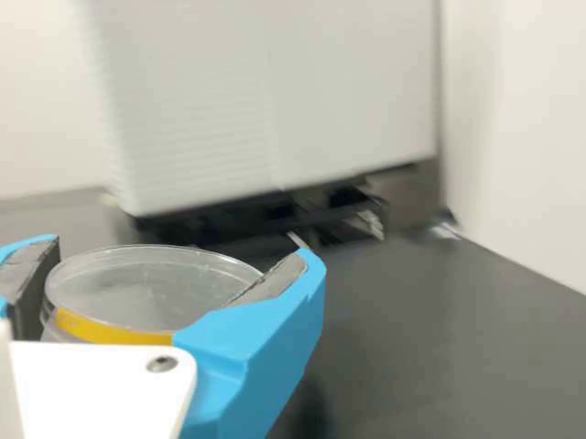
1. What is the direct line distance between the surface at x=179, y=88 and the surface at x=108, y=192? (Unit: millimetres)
Somewhere around 532 millimetres.
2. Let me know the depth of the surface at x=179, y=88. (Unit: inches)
Somewhere near 11.9 inches.
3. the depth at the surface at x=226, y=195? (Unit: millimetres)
Its depth is about 339 millimetres.
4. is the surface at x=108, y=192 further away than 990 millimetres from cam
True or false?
false
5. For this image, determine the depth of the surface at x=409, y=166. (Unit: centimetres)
Estimated at 38.7 centimetres.
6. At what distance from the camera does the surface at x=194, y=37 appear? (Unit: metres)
I'd say 0.297 metres.
